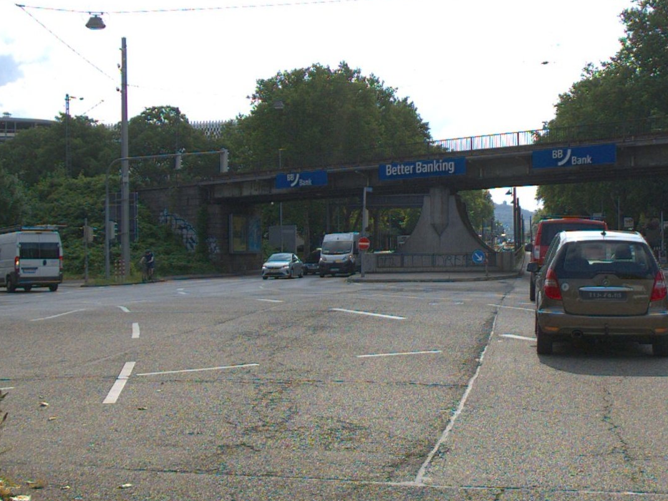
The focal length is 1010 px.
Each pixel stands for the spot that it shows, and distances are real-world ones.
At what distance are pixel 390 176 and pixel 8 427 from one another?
5243cm

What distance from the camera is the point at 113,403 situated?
1042 cm

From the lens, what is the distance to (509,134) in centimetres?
5480

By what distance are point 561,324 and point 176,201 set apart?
6546cm

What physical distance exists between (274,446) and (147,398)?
8.55 ft

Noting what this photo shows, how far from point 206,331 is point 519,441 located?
10.0m

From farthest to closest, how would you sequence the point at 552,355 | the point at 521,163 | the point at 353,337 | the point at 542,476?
the point at 521,163, the point at 353,337, the point at 552,355, the point at 542,476

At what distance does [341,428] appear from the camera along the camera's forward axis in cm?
896

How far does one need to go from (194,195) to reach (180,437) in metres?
67.7

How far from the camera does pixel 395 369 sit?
12.6m

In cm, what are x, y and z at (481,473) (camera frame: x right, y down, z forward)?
(106, 154, 724)

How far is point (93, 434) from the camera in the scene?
8909 millimetres

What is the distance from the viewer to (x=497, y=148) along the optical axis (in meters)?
56.0

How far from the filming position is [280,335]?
16692mm

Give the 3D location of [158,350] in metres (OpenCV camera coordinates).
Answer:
(-2.55, 1.39, 14.86)

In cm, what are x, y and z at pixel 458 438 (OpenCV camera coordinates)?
(105, 151, 846)

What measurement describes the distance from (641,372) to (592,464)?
5153 mm

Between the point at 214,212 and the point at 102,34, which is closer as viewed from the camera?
the point at 102,34

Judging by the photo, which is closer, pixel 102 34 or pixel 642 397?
pixel 642 397

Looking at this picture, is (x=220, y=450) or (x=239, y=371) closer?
(x=220, y=450)

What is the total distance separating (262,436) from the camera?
8.75 metres

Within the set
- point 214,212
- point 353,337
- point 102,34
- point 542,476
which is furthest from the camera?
point 214,212

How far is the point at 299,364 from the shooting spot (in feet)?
43.2
